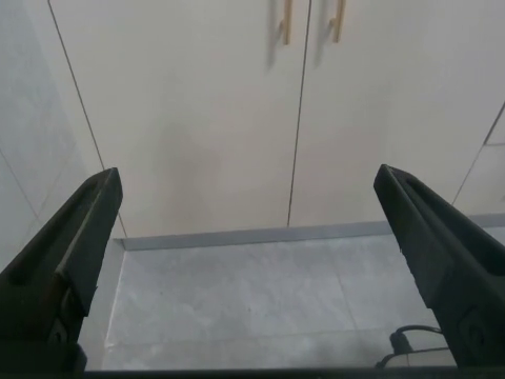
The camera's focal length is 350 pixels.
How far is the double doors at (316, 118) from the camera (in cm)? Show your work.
Actual span ~ 83.0 cm
Endpoints: (88, 118), (493, 118)
Span in pixels = 493 - 88 = 405 px
Distance from the camera = focal length * actual span / span in pixels = 350 * 83.0 / 405 = 71.7 cm
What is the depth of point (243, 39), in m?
0.582
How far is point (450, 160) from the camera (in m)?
0.775
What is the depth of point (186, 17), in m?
0.554
